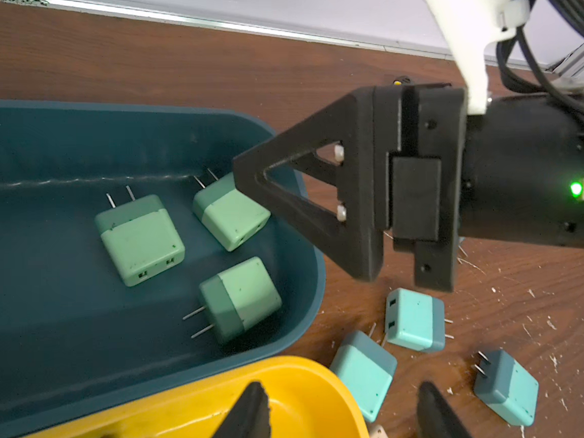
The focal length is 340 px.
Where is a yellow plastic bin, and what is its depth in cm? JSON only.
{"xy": [161, 427], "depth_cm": 20.1}
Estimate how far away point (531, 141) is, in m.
0.114
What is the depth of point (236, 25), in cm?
39.9
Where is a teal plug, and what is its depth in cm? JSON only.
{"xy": [145, 246], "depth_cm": 22.7}
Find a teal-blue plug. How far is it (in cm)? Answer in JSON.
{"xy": [507, 388], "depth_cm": 28.8}
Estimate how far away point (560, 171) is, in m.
0.110
